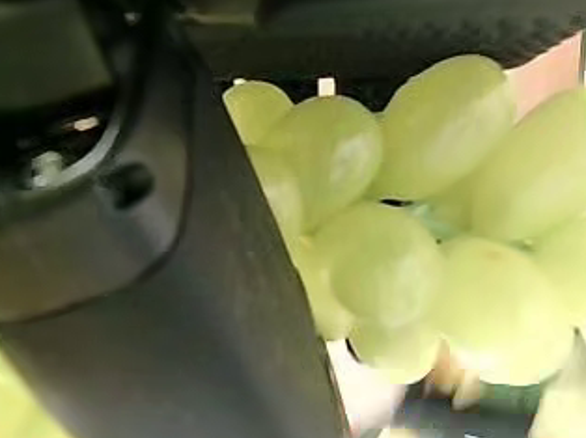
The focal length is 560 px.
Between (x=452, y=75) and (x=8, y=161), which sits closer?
(x=8, y=161)

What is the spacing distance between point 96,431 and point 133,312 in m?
0.02

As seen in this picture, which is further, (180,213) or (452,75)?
(452,75)

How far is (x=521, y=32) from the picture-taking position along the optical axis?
74 mm

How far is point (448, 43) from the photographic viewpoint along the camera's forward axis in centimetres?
8.0

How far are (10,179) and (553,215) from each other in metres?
0.08

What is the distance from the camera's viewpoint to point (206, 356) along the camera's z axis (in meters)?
0.06

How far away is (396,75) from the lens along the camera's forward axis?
10.2 centimetres

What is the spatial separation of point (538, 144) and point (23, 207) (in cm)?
8.0

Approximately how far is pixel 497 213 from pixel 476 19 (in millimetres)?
42

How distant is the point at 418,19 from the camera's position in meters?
0.07

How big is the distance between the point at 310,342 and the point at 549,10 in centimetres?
5.2

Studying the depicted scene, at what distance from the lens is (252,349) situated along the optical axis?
0.219ft

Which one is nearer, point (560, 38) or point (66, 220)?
point (66, 220)

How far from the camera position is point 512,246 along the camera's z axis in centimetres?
9.9

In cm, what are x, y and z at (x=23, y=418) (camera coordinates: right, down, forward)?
(-3.5, 2.6, 7.2)

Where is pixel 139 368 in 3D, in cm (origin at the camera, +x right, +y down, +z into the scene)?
(-1.7, 1.7, 6.2)

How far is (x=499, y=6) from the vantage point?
6.2 centimetres

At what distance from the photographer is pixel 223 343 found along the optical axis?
63 millimetres

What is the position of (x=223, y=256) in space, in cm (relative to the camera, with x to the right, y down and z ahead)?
(-0.8, 0.4, 6.1)

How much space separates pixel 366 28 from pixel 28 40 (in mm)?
38
